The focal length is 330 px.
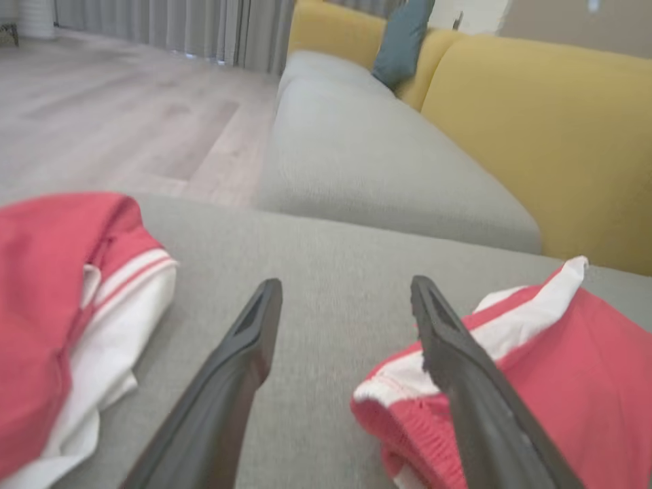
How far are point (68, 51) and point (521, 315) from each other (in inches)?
124.97

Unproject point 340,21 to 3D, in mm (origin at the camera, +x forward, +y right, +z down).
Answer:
(2425, 107, -1610)

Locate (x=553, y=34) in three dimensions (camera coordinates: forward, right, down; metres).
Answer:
(1.195, 0.854, -0.790)

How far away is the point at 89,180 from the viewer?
3.462 ft

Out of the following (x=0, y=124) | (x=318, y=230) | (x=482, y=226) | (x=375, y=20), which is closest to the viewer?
(x=318, y=230)

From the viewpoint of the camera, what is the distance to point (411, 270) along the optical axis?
332 mm

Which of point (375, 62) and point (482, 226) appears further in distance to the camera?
point (375, 62)

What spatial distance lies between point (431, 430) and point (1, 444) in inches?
6.84

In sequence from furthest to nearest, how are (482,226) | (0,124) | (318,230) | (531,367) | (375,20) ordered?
(375,20)
(0,124)
(482,226)
(318,230)
(531,367)

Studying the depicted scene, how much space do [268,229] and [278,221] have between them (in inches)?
0.87

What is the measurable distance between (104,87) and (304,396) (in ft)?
7.37

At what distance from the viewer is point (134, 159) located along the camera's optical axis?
1234mm

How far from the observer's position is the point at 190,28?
3.13 m

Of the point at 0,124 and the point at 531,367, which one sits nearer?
the point at 531,367

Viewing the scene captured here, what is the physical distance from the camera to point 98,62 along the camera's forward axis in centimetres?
226.3

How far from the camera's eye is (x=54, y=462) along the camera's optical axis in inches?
5.42

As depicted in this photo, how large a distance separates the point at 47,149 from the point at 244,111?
1.10m

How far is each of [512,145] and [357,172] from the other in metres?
0.51

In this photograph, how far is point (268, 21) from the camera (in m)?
3.15

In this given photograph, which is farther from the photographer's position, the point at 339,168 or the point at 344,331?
the point at 339,168

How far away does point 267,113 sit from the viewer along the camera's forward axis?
2140 millimetres

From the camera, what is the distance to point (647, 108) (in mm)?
530

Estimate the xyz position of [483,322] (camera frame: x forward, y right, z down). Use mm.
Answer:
(222, 110, 54)
